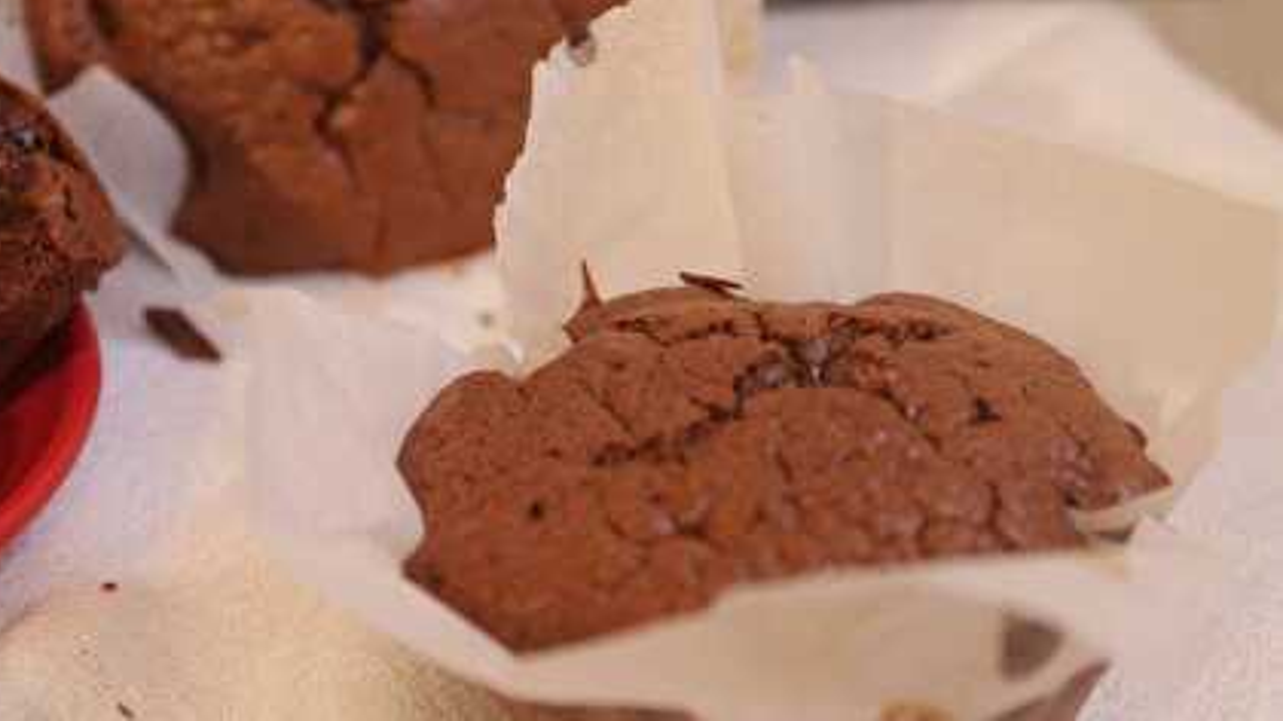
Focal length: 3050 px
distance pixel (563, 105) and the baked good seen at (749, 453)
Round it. 6 centimeters or so.
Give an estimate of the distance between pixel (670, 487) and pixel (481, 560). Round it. They're about 2 centimeters apart.
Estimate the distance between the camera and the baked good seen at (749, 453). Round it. 34 centimeters, roughly.
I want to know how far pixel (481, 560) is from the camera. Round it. I'd say 33 centimeters.
